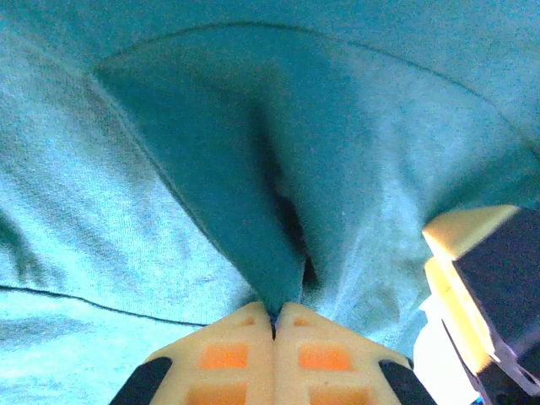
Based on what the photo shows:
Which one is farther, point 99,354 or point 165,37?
point 99,354

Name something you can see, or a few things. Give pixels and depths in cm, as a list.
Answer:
- green cloth (236, 186): 11.2 cm

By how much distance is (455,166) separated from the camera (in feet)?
0.486

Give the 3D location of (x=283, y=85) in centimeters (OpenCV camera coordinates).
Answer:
(0.4, -3.5, 10.0)

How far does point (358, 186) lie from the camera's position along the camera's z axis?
130mm

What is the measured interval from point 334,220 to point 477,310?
0.061 metres

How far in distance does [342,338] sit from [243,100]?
72 mm

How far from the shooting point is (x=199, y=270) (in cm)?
12.9

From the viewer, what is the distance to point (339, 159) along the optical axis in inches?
4.73

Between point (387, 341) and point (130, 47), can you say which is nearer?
point (130, 47)

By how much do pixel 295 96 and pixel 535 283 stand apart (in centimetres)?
10.4

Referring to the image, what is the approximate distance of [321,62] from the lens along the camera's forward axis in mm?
102

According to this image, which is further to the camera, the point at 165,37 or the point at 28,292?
the point at 28,292

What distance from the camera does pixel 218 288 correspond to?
13.7 cm

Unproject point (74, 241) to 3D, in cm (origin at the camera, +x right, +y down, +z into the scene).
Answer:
(-6.6, 1.4, 11.1)

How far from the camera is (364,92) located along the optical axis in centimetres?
11.3

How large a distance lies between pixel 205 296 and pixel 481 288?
0.106m

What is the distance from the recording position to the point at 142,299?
0.134m
